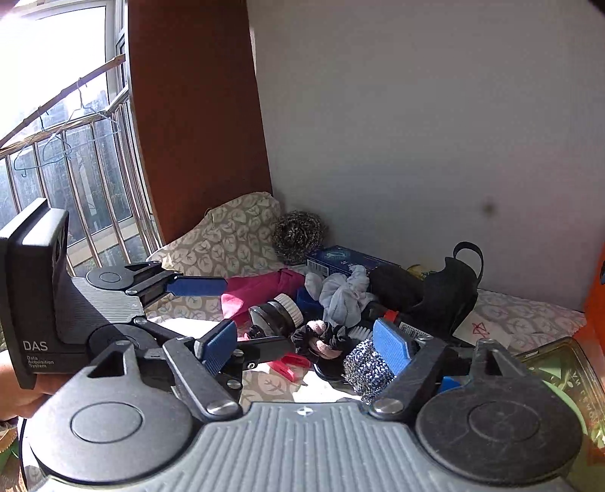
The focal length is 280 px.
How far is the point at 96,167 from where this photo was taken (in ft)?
3.056

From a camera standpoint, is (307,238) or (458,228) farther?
(307,238)

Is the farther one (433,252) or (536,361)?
(433,252)

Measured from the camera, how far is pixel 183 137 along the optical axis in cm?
28.3

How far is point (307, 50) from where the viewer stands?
0.272 metres

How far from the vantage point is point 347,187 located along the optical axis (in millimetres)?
331

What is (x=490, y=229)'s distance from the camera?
0.240m

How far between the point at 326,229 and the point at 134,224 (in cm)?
112.7

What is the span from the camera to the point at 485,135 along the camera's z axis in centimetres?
20.6

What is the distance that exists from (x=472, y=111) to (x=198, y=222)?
1.065 ft

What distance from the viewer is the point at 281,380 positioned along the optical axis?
193 millimetres

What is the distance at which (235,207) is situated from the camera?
0.350 m

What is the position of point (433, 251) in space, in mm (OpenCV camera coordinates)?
(141, -6, 293)

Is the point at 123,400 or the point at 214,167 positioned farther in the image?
the point at 214,167

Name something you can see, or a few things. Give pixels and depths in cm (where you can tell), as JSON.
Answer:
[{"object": "scrunchie", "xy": [325, 339], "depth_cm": 18.7}, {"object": "railing", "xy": [95, 182], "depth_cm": 94.5}, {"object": "clear green-lidded container", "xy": [560, 375]}]

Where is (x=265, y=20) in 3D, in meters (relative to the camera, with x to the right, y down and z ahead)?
(-0.056, -0.318, 0.277)

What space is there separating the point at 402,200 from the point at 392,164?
4.1 centimetres

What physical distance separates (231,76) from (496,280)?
1.324 ft
